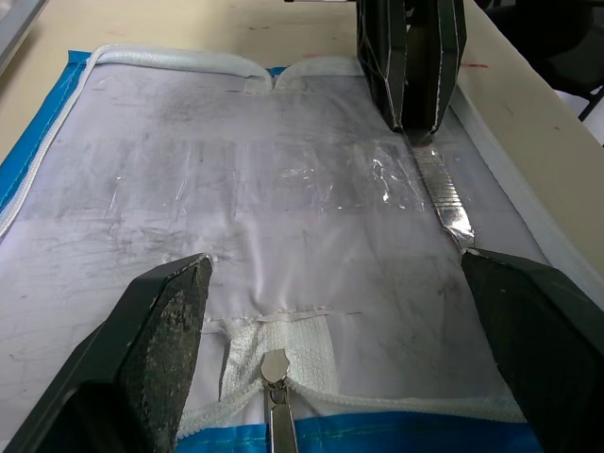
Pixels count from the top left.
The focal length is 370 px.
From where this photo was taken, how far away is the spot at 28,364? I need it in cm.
It's roughly 8.9 cm from the lens.
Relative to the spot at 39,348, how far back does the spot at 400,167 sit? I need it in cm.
That's about 4.0 cm.
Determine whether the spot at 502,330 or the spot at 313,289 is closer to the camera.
The spot at 502,330, by the look of it.
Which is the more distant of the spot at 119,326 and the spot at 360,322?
The spot at 360,322 is the farther one.
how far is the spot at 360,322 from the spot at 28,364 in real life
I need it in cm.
About 8.2 cm, straight-line.
